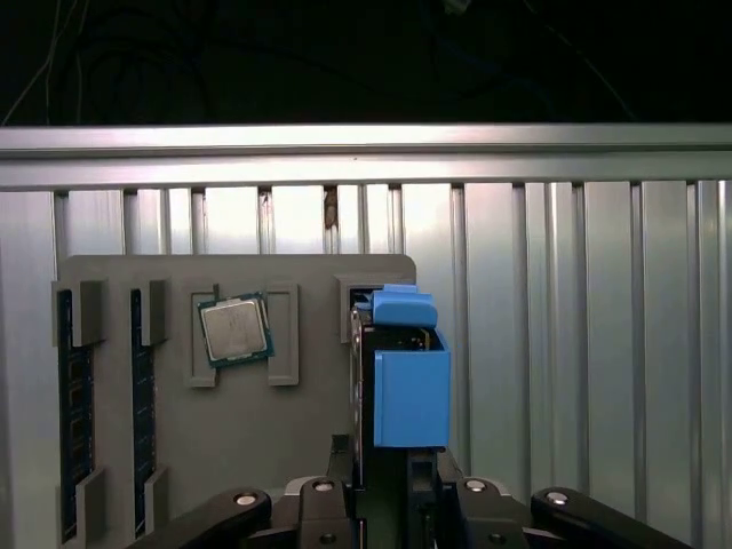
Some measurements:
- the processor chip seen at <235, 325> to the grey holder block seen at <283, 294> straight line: 3.2 centimetres
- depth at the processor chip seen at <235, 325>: 25.5 centimetres
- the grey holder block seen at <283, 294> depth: 26.6 centimetres
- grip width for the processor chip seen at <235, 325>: 3.5 centimetres
